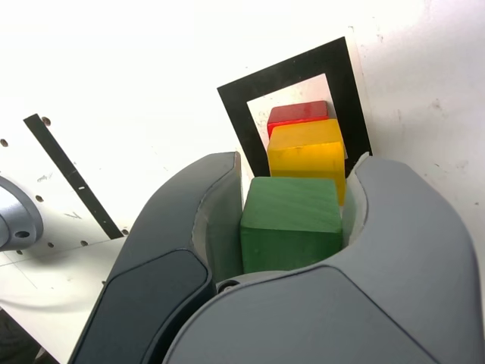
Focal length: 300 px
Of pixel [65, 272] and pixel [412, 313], pixel [65, 272] is lower.
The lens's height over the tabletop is 22.9cm.
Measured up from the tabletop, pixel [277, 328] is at 19.5cm.
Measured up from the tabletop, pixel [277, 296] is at 18.8cm.
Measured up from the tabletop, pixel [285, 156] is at 7.9cm.
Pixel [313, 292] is 18.7cm above the tabletop.
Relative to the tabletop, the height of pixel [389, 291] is 18.5cm.
